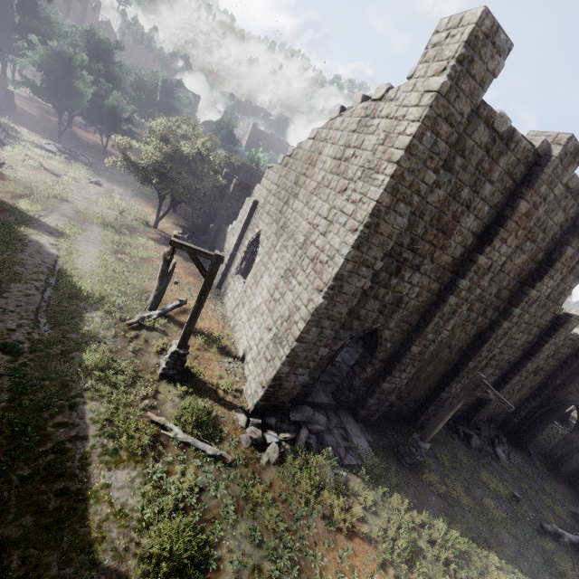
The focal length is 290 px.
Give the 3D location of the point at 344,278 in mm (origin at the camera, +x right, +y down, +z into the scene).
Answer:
(1588, -328, 8398)

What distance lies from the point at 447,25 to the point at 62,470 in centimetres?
1322

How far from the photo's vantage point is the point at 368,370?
458 inches

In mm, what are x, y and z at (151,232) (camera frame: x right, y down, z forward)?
(-10149, -4160, 21297)

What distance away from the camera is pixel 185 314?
13836 mm

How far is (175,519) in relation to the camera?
647cm

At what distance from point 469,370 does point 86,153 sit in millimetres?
42044

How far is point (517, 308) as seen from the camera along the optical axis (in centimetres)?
1227

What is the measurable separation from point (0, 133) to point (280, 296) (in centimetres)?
2930

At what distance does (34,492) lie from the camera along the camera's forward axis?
580 cm

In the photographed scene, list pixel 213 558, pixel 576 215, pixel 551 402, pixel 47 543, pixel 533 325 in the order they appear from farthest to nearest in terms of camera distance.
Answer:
1. pixel 551 402
2. pixel 533 325
3. pixel 576 215
4. pixel 213 558
5. pixel 47 543

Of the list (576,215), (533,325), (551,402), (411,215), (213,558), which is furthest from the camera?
(551,402)

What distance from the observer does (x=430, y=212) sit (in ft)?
28.5

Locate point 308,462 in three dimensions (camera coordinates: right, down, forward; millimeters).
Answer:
(600, 5601, 9359)

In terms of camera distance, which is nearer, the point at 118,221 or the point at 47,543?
the point at 47,543

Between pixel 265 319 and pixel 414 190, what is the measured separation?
709cm

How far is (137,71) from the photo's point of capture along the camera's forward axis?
49.9 meters

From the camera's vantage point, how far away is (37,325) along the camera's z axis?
9445mm

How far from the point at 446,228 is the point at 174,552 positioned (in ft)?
35.5

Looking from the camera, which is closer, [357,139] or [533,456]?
[357,139]

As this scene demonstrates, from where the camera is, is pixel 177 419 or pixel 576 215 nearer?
pixel 177 419

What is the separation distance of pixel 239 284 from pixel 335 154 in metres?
8.31

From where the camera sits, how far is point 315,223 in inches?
412
